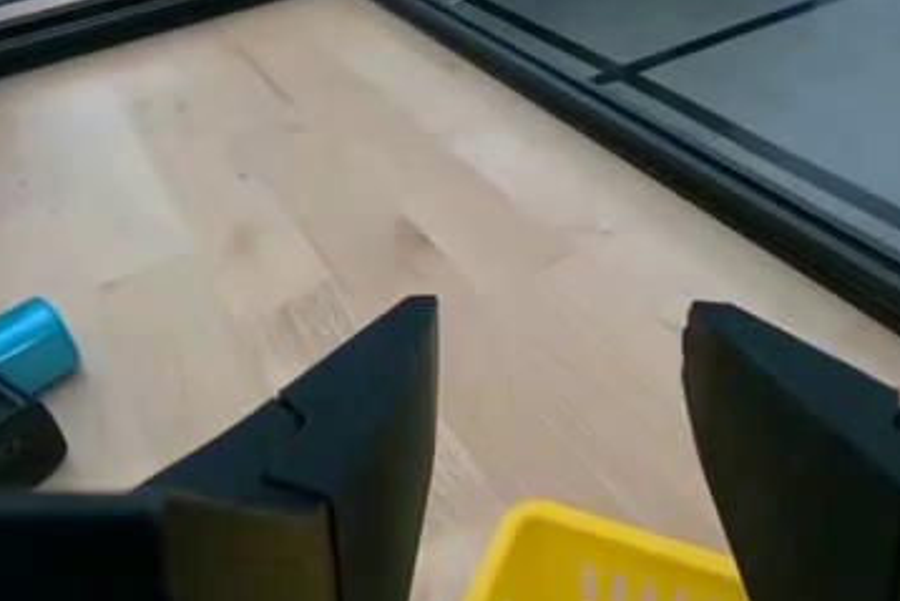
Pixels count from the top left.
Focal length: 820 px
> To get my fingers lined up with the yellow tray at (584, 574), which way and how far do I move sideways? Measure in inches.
Right 0.6 in
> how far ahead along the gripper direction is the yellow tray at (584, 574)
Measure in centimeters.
Approx. 5.1 cm
